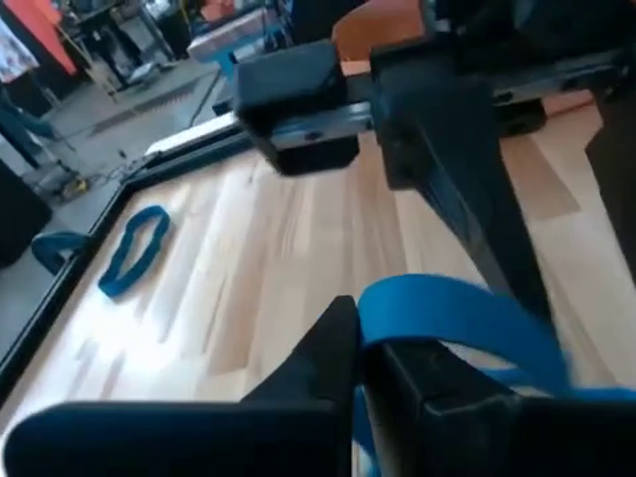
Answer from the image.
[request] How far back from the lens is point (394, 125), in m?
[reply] About 0.117 meters from the camera.
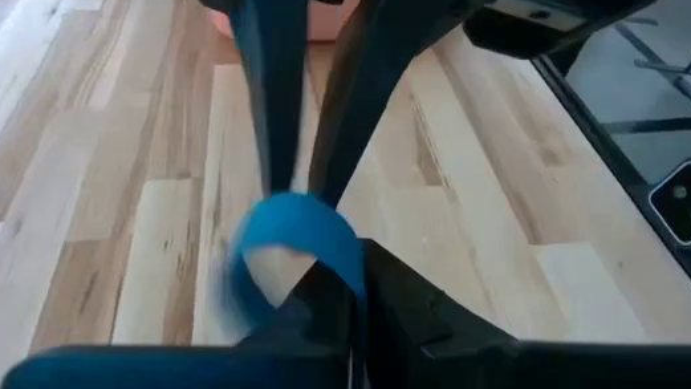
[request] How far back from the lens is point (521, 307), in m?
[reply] About 0.267 meters from the camera.
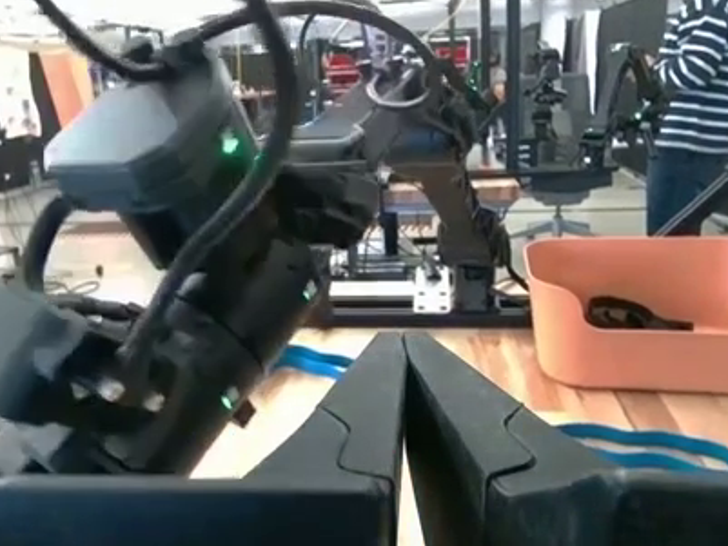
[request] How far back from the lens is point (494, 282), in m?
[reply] About 0.827 meters from the camera.
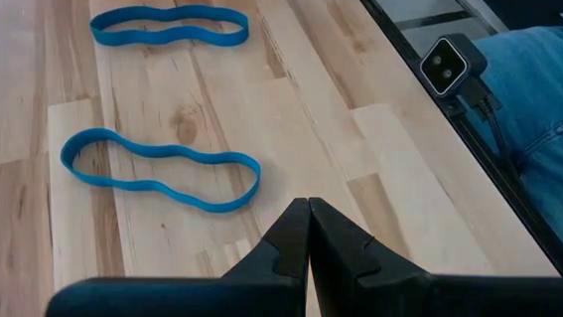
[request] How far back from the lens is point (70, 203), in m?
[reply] About 0.240 meters from the camera.
